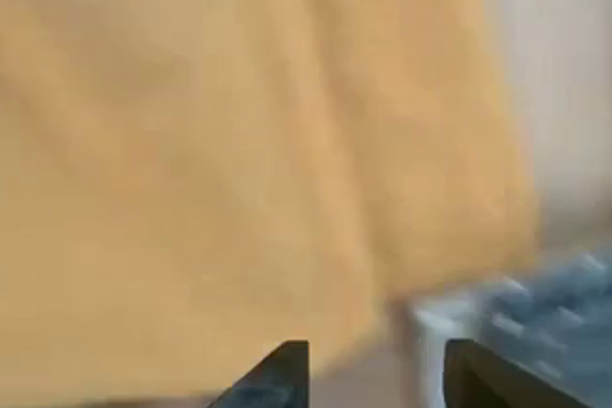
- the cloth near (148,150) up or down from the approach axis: up
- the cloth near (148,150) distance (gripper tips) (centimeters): 13.1
